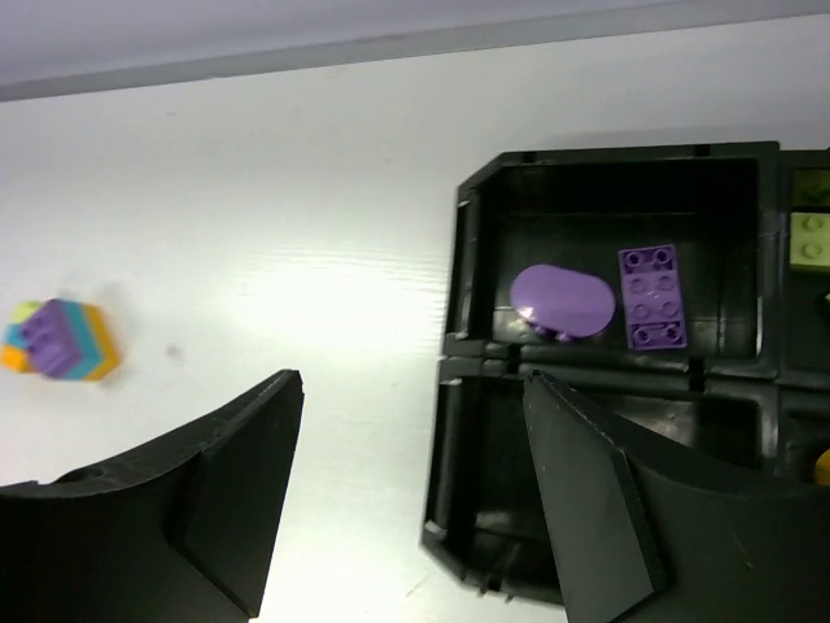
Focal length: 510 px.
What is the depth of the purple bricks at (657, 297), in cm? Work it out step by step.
Physical span ≈ 3.3 cm
Edge pixels: (623, 302), (681, 295)
Span in the image = √((681 - 623)² + (302 - 295)²) = 58 px
Distance = focal length × physical span / span in the image = 510 × 3.3 / 58 = 29.0 cm
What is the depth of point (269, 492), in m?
0.119
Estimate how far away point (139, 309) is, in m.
0.456
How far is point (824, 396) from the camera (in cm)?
23.0
